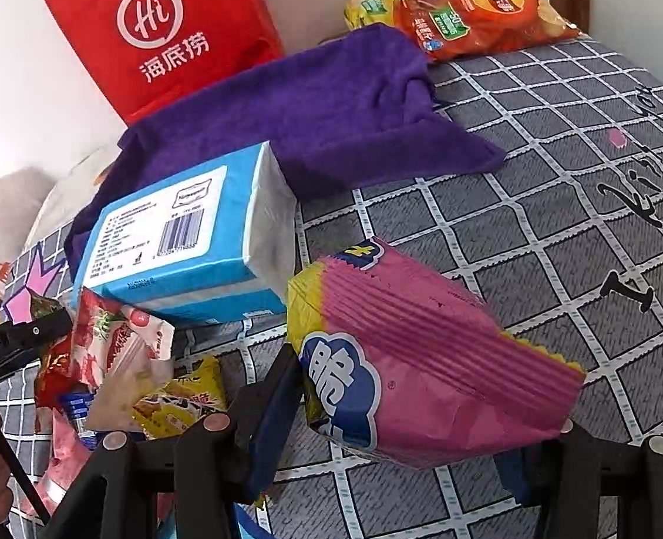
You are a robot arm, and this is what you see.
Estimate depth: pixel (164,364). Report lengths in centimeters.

18.0 cm

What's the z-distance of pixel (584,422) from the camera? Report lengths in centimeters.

11.6 cm

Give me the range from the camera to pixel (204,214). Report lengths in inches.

7.3 in

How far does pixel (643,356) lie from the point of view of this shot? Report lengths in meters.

0.117 m

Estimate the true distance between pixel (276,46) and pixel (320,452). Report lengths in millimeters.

425 mm

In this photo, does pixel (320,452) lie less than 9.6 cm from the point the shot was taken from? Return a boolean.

false

